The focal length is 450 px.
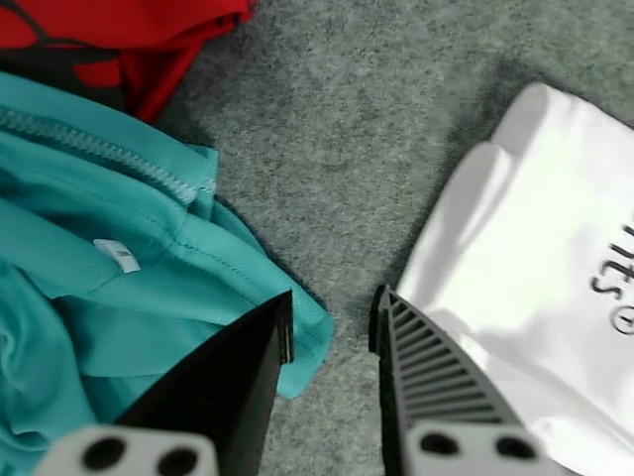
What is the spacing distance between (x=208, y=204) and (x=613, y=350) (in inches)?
6.86

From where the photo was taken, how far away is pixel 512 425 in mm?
80

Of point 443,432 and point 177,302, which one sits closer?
point 443,432

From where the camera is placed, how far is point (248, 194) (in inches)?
7.27

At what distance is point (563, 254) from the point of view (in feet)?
0.584

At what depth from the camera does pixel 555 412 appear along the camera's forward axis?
7.38 inches

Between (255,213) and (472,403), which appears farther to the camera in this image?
(255,213)

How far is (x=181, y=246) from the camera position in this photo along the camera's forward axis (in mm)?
170

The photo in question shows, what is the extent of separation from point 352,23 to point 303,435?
0.581 ft

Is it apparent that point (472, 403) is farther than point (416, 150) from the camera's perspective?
No

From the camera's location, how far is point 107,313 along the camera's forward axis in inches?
6.78

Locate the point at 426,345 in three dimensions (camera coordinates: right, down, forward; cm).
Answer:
(2.6, 2.5, 10.2)

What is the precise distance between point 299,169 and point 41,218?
93mm

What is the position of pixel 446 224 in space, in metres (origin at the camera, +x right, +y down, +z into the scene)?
(0.054, -0.004, 0.178)

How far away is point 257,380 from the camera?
9.6 centimetres

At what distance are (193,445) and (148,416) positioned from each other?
0.048ft

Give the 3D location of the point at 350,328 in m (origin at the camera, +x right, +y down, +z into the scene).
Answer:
(0.018, 0.041, 0.196)

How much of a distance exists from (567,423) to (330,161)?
0.480 feet

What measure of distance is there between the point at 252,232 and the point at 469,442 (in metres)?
0.129

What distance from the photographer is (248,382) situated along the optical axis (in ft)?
0.309

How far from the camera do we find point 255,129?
0.180 metres
